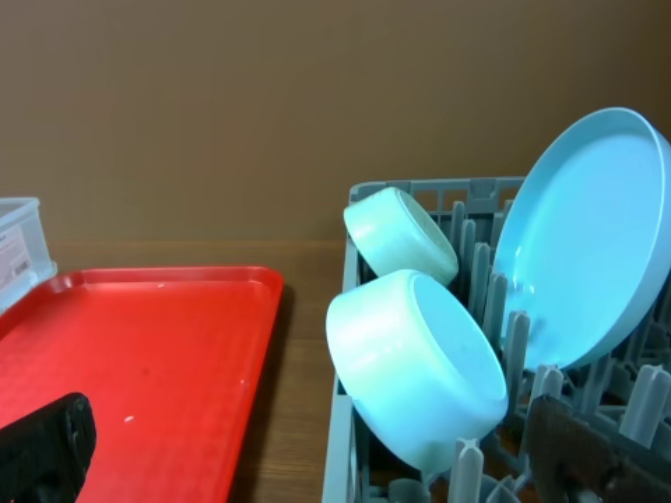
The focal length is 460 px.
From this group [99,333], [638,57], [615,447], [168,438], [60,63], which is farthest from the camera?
[60,63]

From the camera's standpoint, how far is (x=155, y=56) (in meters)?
0.553

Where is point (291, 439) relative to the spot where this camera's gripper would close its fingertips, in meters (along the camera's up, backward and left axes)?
(-0.101, -0.230, 0.026)

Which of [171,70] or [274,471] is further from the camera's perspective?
[171,70]

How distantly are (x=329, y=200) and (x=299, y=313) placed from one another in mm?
196

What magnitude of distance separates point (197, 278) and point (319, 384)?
234 mm

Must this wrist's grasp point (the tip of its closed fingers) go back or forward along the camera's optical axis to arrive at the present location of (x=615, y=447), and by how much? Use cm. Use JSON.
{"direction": "back", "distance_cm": 2.2}

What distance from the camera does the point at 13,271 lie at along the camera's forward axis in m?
0.493

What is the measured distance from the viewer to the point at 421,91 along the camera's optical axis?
547 millimetres

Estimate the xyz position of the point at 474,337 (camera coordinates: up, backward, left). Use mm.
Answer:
(-52, -279, -84)

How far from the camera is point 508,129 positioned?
21.89 inches

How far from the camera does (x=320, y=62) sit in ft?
1.778

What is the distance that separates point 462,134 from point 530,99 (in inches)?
3.31

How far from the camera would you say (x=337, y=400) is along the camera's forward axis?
222mm

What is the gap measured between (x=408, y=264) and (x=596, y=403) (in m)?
0.158

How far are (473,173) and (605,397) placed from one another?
1.042ft

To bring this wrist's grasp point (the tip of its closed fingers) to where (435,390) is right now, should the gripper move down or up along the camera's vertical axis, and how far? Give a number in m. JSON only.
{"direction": "down", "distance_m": 0.032}

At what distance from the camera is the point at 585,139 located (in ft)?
1.134

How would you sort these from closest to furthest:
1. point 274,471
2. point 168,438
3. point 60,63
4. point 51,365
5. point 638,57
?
1. point 274,471
2. point 168,438
3. point 51,365
4. point 638,57
5. point 60,63

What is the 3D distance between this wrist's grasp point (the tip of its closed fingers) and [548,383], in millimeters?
193

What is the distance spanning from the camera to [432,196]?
20.70 inches

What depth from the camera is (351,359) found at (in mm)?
235

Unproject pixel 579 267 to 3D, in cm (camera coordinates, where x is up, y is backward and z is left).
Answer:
(-1.1, -32.9, -17.2)

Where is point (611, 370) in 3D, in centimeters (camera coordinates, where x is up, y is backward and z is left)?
(-8.8, -34.4, -20.3)

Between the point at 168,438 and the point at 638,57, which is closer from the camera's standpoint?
the point at 168,438

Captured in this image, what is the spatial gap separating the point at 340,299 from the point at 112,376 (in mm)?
247

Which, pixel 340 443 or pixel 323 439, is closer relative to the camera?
pixel 340 443
